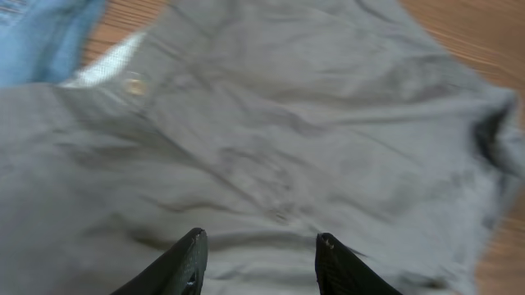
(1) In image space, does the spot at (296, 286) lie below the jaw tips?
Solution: Yes
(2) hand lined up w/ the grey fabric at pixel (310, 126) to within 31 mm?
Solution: No
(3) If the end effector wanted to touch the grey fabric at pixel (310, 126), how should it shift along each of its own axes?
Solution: Right 54 mm, down 39 mm and forward 213 mm
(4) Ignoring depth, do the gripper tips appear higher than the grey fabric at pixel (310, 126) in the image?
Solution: No
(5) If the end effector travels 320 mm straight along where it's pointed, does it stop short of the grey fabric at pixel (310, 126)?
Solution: No
